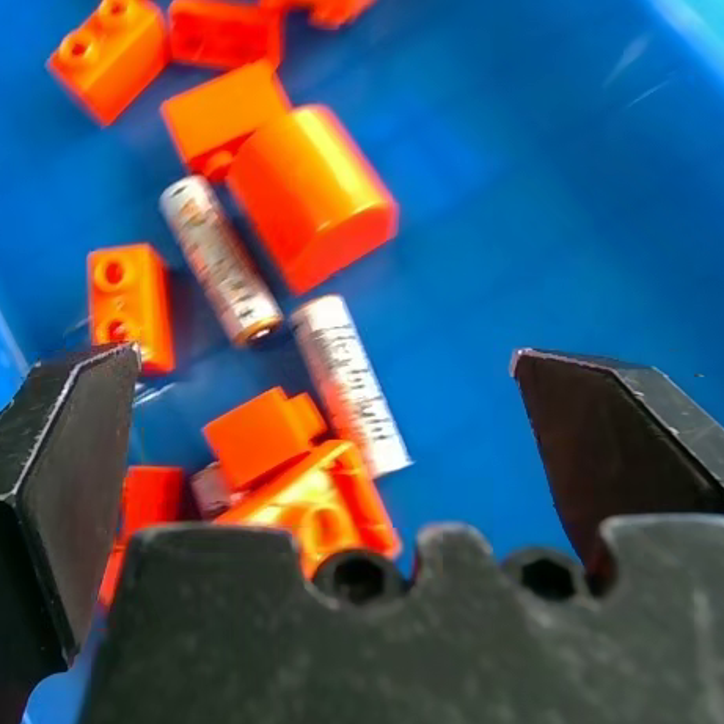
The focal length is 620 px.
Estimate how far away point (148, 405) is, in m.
0.170
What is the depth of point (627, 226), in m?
0.163
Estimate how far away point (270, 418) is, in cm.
14.3
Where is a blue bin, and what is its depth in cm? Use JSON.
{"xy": [580, 135], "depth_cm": 16.9}
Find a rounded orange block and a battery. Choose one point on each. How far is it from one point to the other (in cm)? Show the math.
Rounded orange block: at (321, 209), depth ≈ 14.2 cm
Battery: at (248, 313), depth ≈ 15.8 cm
Gap in the image plane ≈ 2.9 cm
Depth gap = 15.8 − 14.2 = 1.6 cm
Total distance = √(gap in the image plane² + depth gap²) = √(2.9² + 1.6²) = 3.3 cm
